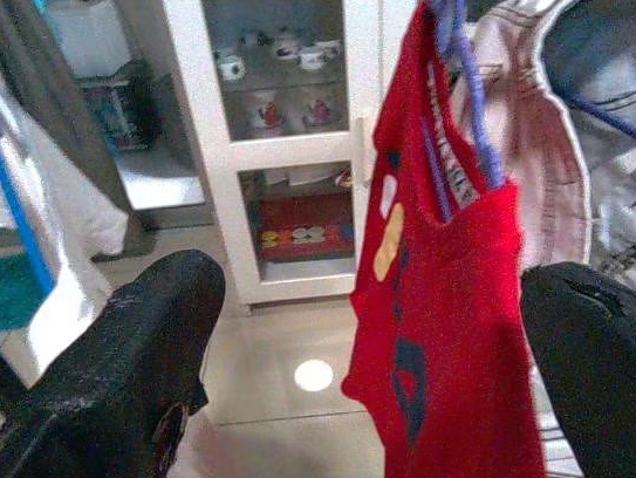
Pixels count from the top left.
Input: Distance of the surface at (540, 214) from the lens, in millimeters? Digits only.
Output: 265
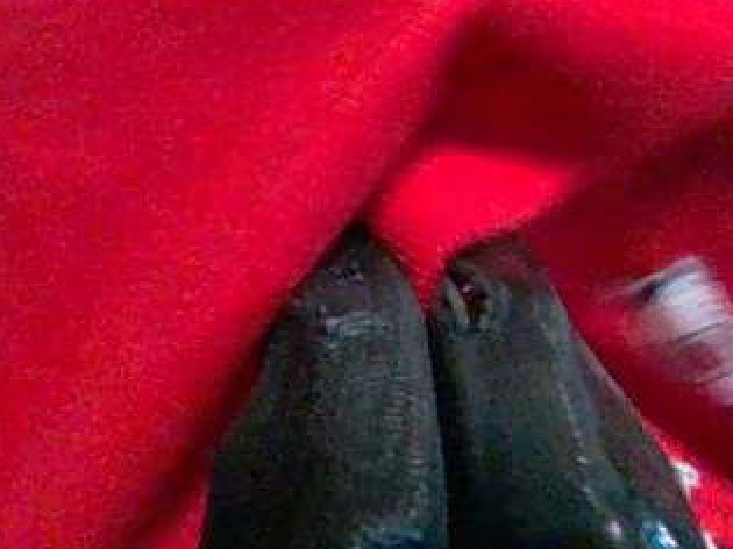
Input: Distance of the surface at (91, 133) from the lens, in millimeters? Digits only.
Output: 90
